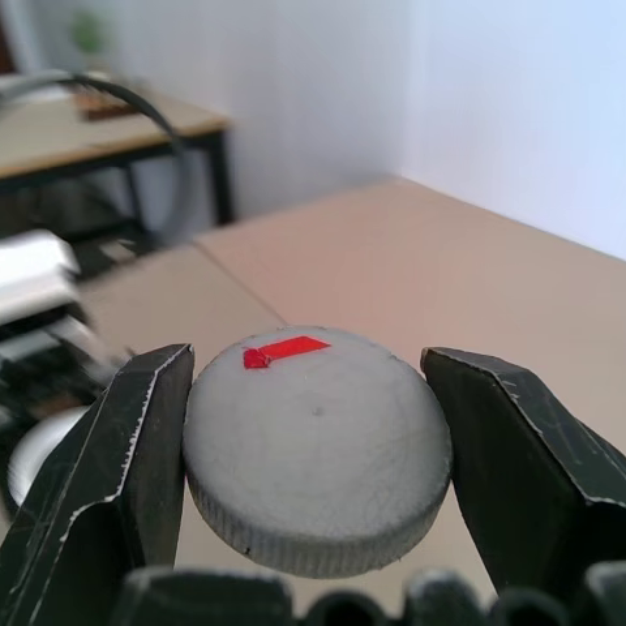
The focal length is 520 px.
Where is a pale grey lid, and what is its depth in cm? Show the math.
Position in the image: (318, 453)
Endpoints: (184, 452), (450, 452)
Size in pixels = 450 − 184 = 266 px
Actual size ≈ 4.3 cm
Depth = focal length × actual size / size in pixels = 520 × 4.3 / 266 = 8.4 cm
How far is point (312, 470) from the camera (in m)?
0.079
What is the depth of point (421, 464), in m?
0.081
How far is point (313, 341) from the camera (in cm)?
10.4
